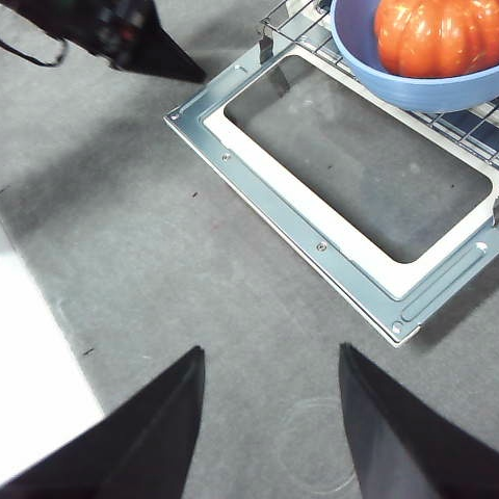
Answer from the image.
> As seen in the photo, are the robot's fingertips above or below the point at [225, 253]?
Below.
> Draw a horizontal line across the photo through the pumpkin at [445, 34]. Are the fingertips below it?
Yes.
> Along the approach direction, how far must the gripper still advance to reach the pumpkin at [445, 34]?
187 mm.
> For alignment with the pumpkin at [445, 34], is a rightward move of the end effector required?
Yes.
